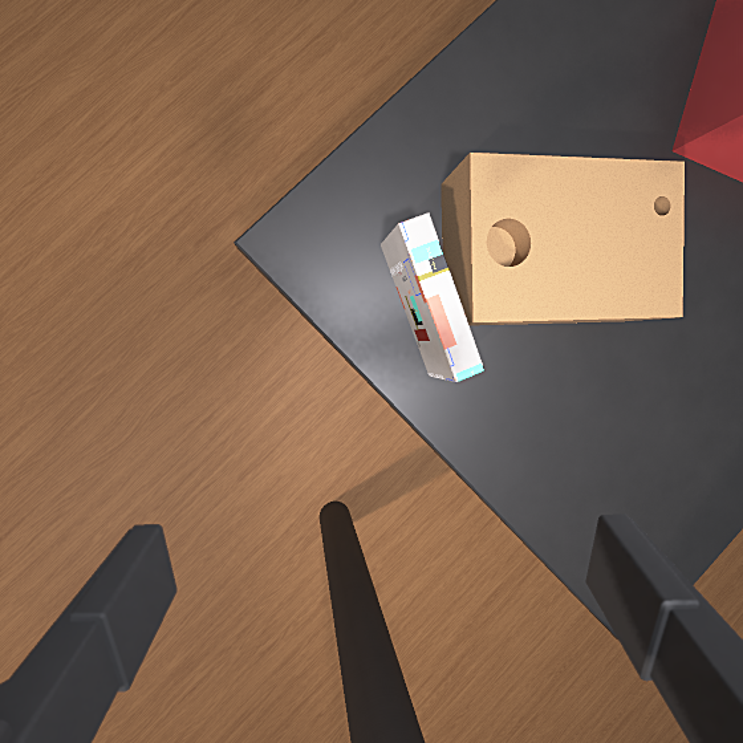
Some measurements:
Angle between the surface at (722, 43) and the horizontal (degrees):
90
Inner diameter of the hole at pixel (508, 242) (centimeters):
4
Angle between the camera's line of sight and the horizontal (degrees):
80
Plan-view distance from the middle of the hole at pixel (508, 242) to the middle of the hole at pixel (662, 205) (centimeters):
14
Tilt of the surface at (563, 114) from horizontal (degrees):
0
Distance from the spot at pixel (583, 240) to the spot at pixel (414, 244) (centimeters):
15
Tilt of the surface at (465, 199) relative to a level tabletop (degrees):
89
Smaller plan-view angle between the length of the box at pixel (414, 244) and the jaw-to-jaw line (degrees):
70
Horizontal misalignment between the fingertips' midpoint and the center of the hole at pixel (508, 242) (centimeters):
20
